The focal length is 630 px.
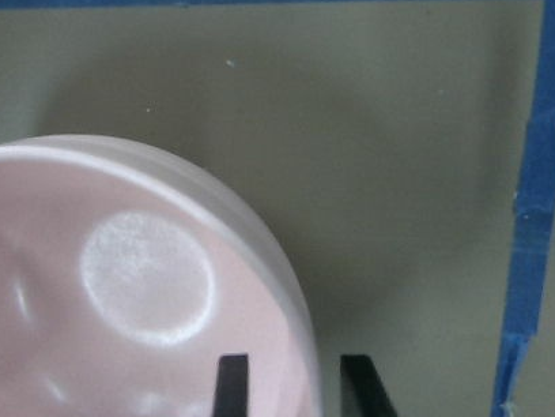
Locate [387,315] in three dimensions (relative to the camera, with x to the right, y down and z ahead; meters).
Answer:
(0.032, 0.031, 0.191)

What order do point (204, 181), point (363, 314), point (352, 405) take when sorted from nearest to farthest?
1. point (352, 405)
2. point (204, 181)
3. point (363, 314)

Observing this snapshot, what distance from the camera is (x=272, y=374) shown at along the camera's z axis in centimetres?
17.7

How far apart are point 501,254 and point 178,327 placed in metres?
0.097

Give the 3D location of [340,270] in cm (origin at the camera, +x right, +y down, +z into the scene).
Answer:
(1.8, 1.8, 18.7)

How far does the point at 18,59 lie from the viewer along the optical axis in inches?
6.83

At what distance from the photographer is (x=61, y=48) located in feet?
0.560

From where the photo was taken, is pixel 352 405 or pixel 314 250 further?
pixel 314 250

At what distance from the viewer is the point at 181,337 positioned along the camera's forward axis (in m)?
0.197

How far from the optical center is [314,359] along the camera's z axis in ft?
0.481

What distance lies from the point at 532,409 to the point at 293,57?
0.128 m

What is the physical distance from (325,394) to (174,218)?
0.246 feet

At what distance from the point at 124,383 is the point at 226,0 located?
119 millimetres

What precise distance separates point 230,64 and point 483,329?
0.105 metres

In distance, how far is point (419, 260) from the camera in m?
0.183

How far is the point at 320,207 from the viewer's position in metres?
0.180

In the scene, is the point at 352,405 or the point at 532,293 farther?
the point at 532,293

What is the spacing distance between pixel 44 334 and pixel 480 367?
131mm

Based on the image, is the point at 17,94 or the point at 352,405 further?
the point at 17,94

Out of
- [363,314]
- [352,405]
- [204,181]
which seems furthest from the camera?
[363,314]

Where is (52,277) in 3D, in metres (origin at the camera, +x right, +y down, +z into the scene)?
(-0.068, 0.021, 0.190)

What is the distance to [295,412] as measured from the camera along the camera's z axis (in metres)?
0.157

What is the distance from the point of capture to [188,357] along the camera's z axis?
19.8 centimetres
